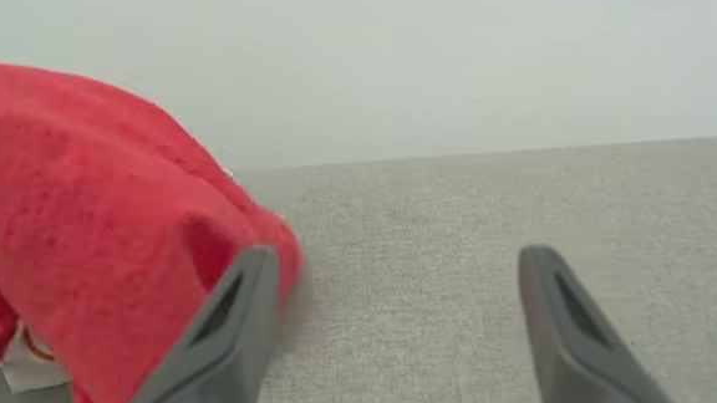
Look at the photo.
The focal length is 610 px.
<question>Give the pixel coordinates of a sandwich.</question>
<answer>I'd need a view that shows the sandwich, and this one doesn't.</answer>
<question>What is the depth value of the garment near (8, 184) (cm)? Tell me briefly.</question>
<answer>19.4 centimetres from the camera.</answer>
